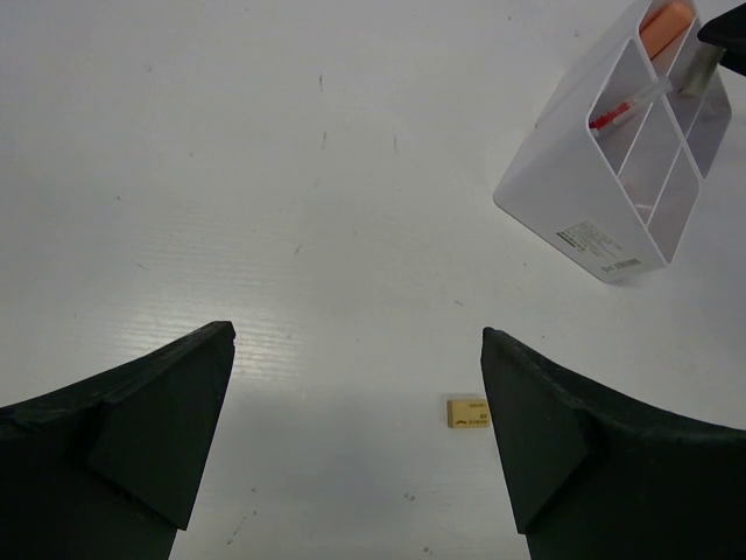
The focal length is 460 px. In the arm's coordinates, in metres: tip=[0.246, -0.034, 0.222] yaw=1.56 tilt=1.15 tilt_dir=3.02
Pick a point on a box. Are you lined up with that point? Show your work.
Box: at (583, 222)
Going straight down, the gripper lands at: (296, 374)
Error right in the picture ≈ 0.223 m
Error up in the picture ≈ 0.124 m
Picture right, in the arm's axes = (cos(yaw), sin(yaw)) = (cos(1.56), sin(1.56)) = (0.011, 1.000)
Picture up, in the arm's axes = (-sin(yaw), cos(yaw)) = (-1.000, 0.011)
Move = error right × picture right + error up × picture up = 0.223 × (0.011, 1.000) + 0.124 × (-1.000, 0.011) = (-0.122, 0.224) m
Target = tip + move = (0.246, -0.034) + (-0.122, 0.224) = (0.124, 0.190) m
Length of the move = √((-0.122)² + 0.224²) = 0.255 m
Lined up (within 0.02 m)? 0.255 ≥ 0.02, so no
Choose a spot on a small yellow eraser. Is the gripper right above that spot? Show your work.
Small yellow eraser: at (467, 412)
Going straight down, the gripper lands at: (296, 374)
Error right in the picture ≈ 0.135 m
Error up in the picture ≈ -0.028 m
Picture right, in the arm's axes = (cos(yaw), sin(yaw)) = (cos(1.56), sin(1.56)) = (0.011, 1.000)
Picture up, in the arm's axes = (-sin(yaw), cos(yaw)) = (-1.000, 0.011)
Move = error right × picture right + error up × picture up = 0.135 × (0.011, 1.000) + (-0.028) × (-1.000, 0.011) = (0.029, 0.135) m
Target = tip + move = (0.246, -0.034) + (0.029, 0.135) = (0.275, 0.101) m
Length of the move = √(0.029² + 0.135²) = 0.138 m
Lined up (within 0.02 m)? 0.138 ≥ 0.02, so no
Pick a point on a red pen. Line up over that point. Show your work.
Red pen: at (618, 113)
Going straight down, the gripper lands at: (296, 374)
Error right in the picture ≈ 0.230 m
Error up in the picture ≈ 0.198 m
Picture right, in the arm's axes = (cos(yaw), sin(yaw)) = (cos(1.56), sin(1.56)) = (0.011, 1.000)
Picture up, in the arm's axes = (-sin(yaw), cos(yaw)) = (-1.000, 0.011)
Move = error right × picture right + error up × picture up = 0.230 × (0.011, 1.000) + 0.198 × (-1.000, 0.011) = (-0.195, 0.232) m
Target = tip + move = (0.246, -0.034) + (-0.195, 0.232) = (0.051, 0.198) m
Length of the move = √((-0.195)² + 0.232²) = 0.303 m
Already lined up (within 0.02 m)? 0.303 ≥ 0.02, so no
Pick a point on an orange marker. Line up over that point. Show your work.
Orange marker: at (664, 23)
Going straight down, the gripper lands at: (296, 374)
Error right in the picture ≈ 0.280 m
Error up in the picture ≈ 0.286 m
Picture right, in the arm's axes = (cos(yaw), sin(yaw)) = (cos(1.56), sin(1.56)) = (0.011, 1.000)
Picture up, in the arm's axes = (-sin(yaw), cos(yaw)) = (-1.000, 0.011)
Move = error right × picture right + error up × picture up = 0.280 × (0.011, 1.000) + 0.286 × (-1.000, 0.011) = (-0.283, 0.283) m
Target = tip + move = (0.246, -0.034) + (-0.283, 0.283) = (-0.037, 0.249) m
Length of the move = √((-0.283)² + 0.283²) = 0.400 m
Already lined up (within 0.02 m)? 0.400 ≥ 0.02, so no
